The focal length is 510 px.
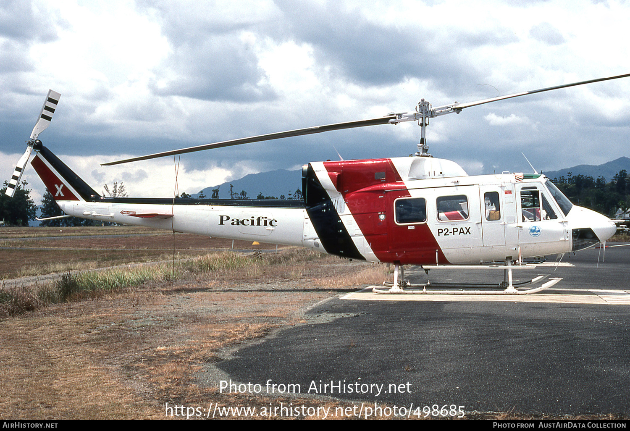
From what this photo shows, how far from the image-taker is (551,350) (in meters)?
7.11

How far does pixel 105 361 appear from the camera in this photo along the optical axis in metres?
7.41

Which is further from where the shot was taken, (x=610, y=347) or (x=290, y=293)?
(x=290, y=293)

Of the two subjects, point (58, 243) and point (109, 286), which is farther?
point (58, 243)

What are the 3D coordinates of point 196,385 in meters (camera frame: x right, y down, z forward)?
(-1.47, 2.09, 6.29)

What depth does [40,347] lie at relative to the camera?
328 inches

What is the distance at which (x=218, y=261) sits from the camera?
85.4 feet

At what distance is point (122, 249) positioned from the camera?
4947 centimetres

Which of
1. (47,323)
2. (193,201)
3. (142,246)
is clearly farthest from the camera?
(142,246)

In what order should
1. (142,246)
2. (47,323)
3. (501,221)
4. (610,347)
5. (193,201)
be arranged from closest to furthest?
1. (610,347)
2. (47,323)
3. (501,221)
4. (193,201)
5. (142,246)

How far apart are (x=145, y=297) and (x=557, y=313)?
10207 millimetres

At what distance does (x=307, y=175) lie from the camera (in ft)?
45.8

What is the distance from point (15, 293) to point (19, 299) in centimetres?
104

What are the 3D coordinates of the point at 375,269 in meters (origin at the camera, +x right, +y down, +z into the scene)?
(2.51, 2.21, 21.03)

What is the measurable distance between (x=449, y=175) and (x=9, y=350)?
10578mm

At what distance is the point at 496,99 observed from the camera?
11797 millimetres

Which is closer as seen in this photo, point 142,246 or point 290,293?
point 290,293

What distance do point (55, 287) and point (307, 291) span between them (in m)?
7.86

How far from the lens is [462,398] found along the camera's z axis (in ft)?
18.3

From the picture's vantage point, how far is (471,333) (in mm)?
8195

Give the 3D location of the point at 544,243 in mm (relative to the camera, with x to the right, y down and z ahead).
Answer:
(5838, 698, 12922)

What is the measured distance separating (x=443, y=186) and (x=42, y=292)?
11.5 metres

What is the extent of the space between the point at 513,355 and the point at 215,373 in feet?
13.2
